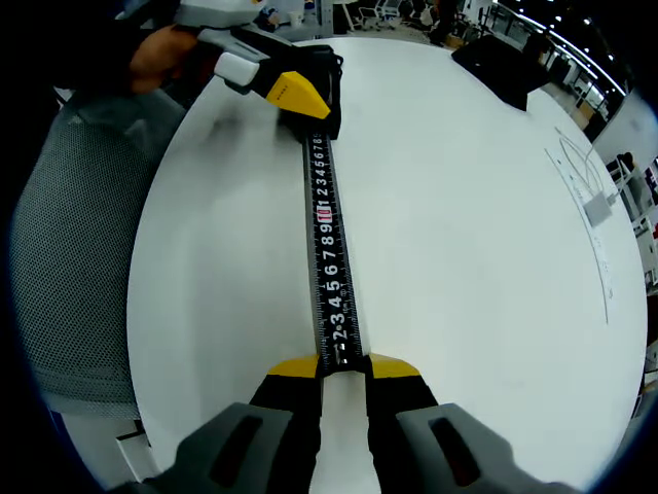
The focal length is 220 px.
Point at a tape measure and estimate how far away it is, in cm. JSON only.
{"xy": [332, 290], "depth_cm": 12.3}
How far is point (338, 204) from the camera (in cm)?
14.6
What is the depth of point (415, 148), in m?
0.18
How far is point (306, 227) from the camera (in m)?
0.15
